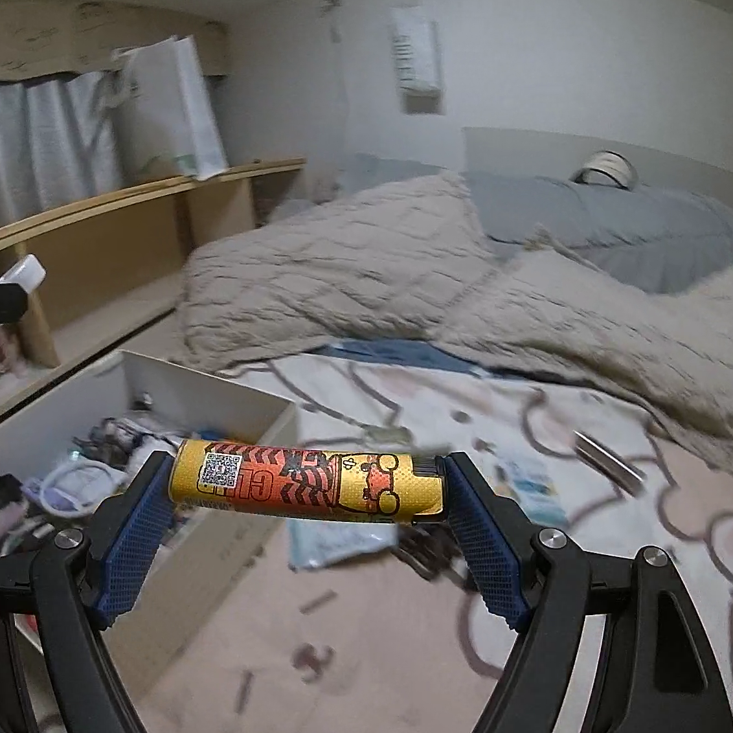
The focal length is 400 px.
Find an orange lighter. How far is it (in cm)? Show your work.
Pixel: (307, 480)
Endpoints: (305, 519), (310, 450)
Size in the image = √((310 − 305)² + (519 − 450)²) = 69 px
Actual size ≈ 1.9 cm
Depth = focal length × actual size / size in the image = 400 × 1.9 / 69 = 11.0 cm
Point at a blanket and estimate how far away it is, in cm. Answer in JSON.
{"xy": [502, 651], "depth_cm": 21.2}
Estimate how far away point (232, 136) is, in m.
1.380
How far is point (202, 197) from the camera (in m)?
1.139
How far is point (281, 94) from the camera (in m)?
1.211
